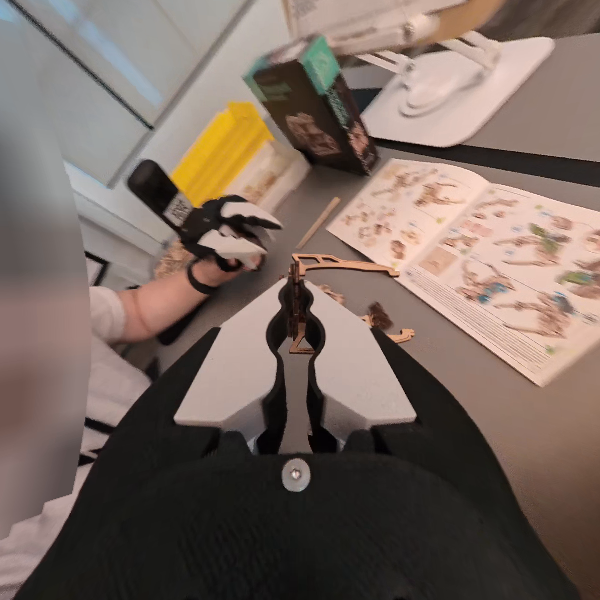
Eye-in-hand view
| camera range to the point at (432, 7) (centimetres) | 21 |
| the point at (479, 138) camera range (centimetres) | 30 |
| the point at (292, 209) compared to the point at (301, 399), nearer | point at (301, 399) |
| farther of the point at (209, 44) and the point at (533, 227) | point at (209, 44) |
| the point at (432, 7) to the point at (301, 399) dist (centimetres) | 39 |
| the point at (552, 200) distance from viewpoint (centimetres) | 23 |
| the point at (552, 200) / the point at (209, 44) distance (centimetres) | 319 |
